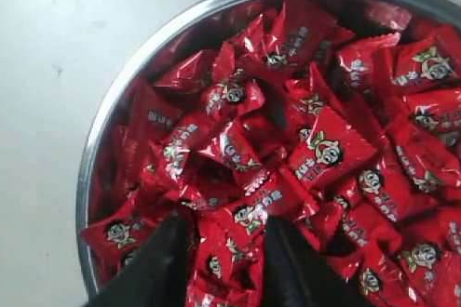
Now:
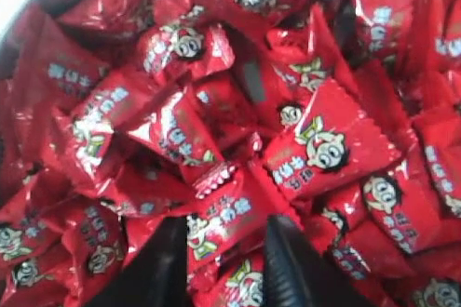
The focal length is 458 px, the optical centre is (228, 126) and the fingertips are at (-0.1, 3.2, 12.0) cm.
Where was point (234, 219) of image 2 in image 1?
[271, 204]
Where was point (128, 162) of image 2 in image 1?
[199, 172]
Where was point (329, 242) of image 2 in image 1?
[339, 218]
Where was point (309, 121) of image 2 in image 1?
[315, 134]
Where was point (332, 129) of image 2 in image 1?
[331, 138]
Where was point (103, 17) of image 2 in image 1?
[180, 81]
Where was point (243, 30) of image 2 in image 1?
[269, 81]
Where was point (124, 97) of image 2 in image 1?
[195, 129]
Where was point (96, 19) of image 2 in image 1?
[175, 82]
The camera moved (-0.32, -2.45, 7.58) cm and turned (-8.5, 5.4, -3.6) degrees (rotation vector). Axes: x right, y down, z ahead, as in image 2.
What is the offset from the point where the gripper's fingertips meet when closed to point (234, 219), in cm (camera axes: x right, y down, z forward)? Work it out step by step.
Match in image 1: (271, 204)
Lens distortion: small
With the camera's turn undone = (271, 204) rotated by (8.5, -5.4, 3.6) degrees = (225, 136)
Shift in y = 136 - 219 = -83 px
Pixels from centre = 136 - 126 = 10 px
Depth = (focal length × move down - pixels from centre × move ahead) / shift = (458 × (-2.45) - 10 × 7.58) / (-83) = (-1122.1 - 75.8) / (-83) = -1197.9 / (-83) = 14.4 cm
Right of the camera = (x - centre x) × depth / focal length = (234 - 228) × 14.4 / 458 = 0.2 cm
Down from the camera = (y - centre y) × depth / focal length = (219 - 126) × 14.4 / 458 = 2.9 cm
From the fingertips = (right, down, depth) - fingertips = (0.2, 2.9, 14.4) - (-0.1, 3.2, 12.0) = (0.3, -0.3, 2.4) cm
Would the fingertips close on that exact spot? no
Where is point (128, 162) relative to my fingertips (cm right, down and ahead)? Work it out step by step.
Match in image 1: (199, 172)
Lens distortion: small
With the camera's turn undone = (199, 172) rotated by (8.5, -5.4, 3.6) degrees = (155, 101)
Shift in y = 101 - 162 = -61 px
Pixels from centre = 101 - 126 = -25 px
Depth = (focal length × move down - pixels from centre × move ahead) / shift = (458 × (-2.45) - (-25) × 7.58) / (-61) = (-1122.1 - (-189.5)) / (-61) = -932.6 / (-61) = 15.3 cm
Right of the camera = (x - centre x) × depth / focal length = (128 - 228) × 15.3 / 458 = -3.3 cm
Down from the camera = (y - centre y) × depth / focal length = (162 - 126) × 15.3 / 458 = 1.2 cm
From the fingertips = (right, down, depth) - fingertips = (-3.3, 1.2, 15.3) - (-0.1, 3.2, 12.0) = (-3.2, -2.0, 3.3) cm
Would the fingertips close on that exact spot? no
